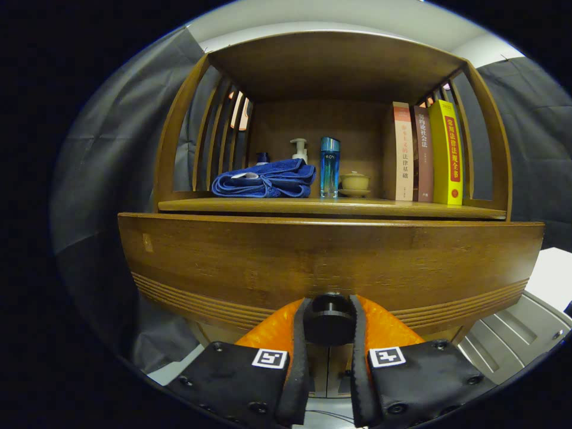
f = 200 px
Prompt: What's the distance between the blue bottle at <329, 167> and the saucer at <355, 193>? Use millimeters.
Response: roughly 113 mm

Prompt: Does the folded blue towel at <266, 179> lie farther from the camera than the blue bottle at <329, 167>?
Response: No.

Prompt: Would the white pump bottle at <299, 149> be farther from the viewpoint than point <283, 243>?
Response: Yes.

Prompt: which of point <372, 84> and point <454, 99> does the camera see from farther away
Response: Point <372, 84>, it's more distant.

